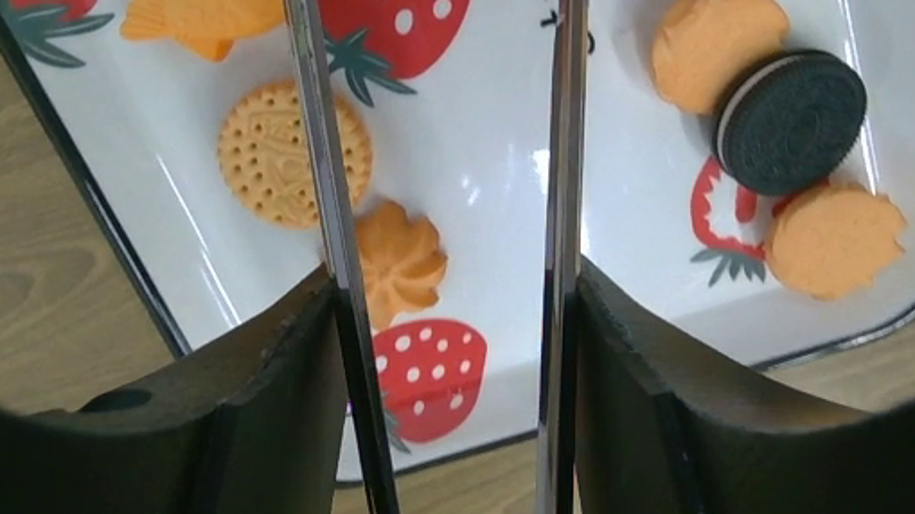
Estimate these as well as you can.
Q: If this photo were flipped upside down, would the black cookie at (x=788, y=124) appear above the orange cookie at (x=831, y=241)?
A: no
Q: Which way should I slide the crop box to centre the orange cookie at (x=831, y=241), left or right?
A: right
